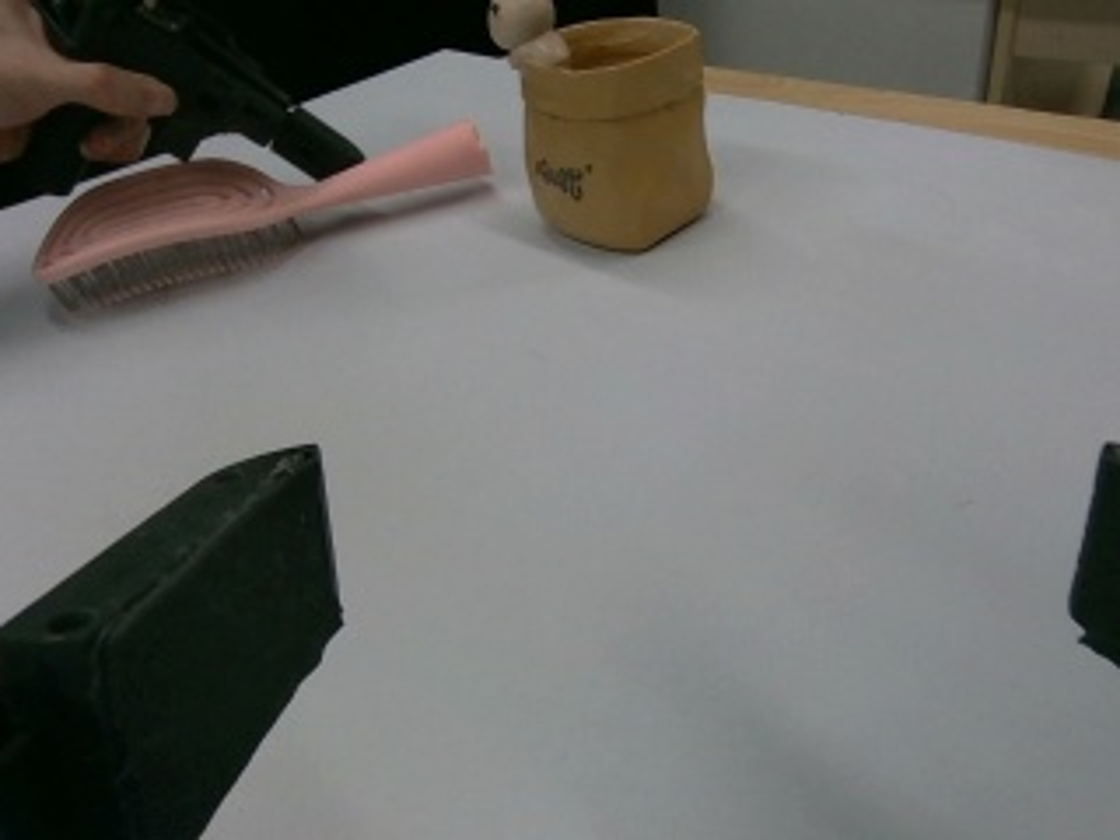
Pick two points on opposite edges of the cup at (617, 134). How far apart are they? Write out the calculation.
Real span ≈ 7.4 cm
Edge pixels: (527, 143), (705, 127)
Span in pixels = √((705 - 527)² + (143 - 127)²) = 179 px
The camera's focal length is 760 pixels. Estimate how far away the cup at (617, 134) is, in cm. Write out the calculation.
Depth = focal length · real span / span in pixels = 760 · 7.4 / 179 = 31.4 cm
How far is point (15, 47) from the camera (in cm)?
30.8
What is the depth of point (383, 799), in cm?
16.1
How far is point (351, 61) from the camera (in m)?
1.38
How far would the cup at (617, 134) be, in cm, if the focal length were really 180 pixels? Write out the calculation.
Depth = focal length · real span / span in pixels = 180 · 7.4 / 179 = 7.4 cm
